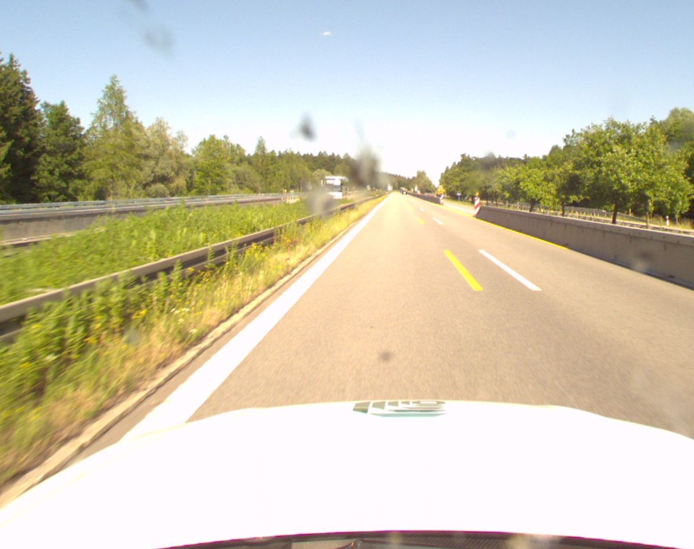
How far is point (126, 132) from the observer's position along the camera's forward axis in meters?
41.3

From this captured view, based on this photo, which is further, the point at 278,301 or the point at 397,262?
the point at 397,262

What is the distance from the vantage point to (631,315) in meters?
6.83

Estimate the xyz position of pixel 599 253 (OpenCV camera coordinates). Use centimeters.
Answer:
(583, -48, 1260)

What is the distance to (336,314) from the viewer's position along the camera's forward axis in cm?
737

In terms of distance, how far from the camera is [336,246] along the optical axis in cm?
1595

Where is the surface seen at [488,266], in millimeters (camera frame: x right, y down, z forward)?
(2885, -168, 11339)

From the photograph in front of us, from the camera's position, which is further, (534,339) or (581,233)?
(581,233)

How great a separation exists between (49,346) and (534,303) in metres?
5.79

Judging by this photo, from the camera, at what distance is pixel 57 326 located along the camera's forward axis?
13.8 ft

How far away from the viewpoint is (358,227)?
23.9 m

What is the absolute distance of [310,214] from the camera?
1753cm

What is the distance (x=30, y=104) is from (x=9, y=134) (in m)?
7.40

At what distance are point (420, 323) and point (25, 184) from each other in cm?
7363

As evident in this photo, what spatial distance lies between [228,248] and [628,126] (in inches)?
1042

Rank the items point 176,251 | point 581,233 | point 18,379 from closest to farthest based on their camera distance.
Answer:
point 18,379 < point 176,251 < point 581,233

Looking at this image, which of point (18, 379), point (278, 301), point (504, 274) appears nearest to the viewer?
point (18, 379)

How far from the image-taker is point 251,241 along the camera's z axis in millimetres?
10447

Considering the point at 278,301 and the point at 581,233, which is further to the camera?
the point at 581,233

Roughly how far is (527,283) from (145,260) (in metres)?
5.89

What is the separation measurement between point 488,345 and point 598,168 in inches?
1009

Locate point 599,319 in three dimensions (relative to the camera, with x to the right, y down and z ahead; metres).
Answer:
(3.01, 0.51, 6.61)

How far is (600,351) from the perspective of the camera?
212 inches
